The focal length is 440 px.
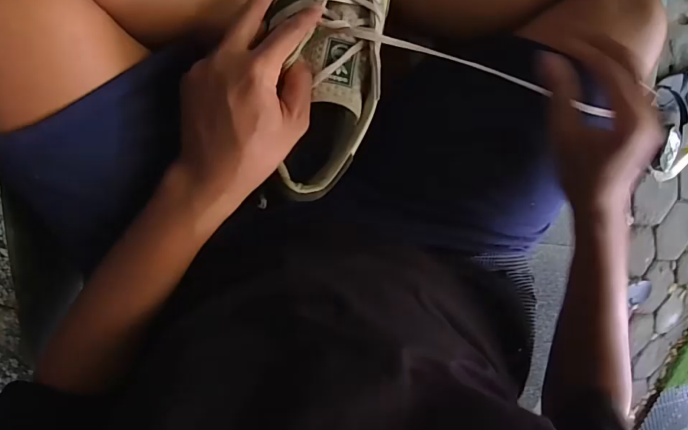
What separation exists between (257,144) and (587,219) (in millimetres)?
254

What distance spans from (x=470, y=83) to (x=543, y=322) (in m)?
0.268

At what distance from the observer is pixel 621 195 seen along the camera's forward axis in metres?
0.293

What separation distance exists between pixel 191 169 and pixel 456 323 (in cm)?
22.7

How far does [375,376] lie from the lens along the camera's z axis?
0.248 metres

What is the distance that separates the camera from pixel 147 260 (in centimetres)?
30.0

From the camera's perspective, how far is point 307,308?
277 mm

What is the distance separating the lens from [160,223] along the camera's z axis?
0.301m

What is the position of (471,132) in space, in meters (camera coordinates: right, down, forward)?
(0.131, -0.085, 0.440)

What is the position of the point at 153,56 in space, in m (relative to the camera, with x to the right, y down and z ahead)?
(-0.141, -0.118, 0.291)

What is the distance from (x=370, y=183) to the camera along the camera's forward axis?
1.356ft

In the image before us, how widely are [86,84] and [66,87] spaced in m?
0.016

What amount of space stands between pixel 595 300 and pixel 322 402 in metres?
0.242

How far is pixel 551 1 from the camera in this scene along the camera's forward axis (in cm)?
33.6

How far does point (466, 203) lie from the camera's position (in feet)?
1.408

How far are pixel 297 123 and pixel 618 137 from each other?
23.0 cm

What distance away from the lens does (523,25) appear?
0.360 metres

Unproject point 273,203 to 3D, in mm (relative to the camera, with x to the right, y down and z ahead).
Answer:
(-62, -10, 388)
